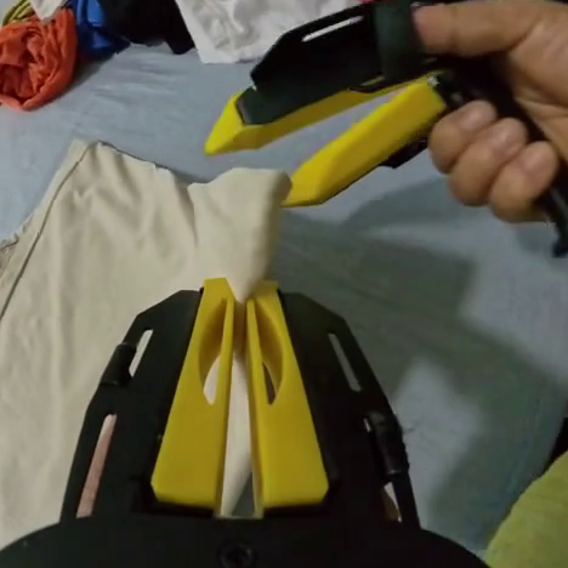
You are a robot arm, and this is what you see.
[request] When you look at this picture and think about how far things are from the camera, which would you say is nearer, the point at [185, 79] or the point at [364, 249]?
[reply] point at [364, 249]
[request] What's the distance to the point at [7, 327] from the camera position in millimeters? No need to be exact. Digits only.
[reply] 298
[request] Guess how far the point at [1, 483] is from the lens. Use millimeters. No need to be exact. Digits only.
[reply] 240
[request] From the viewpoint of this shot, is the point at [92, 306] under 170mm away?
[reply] No.
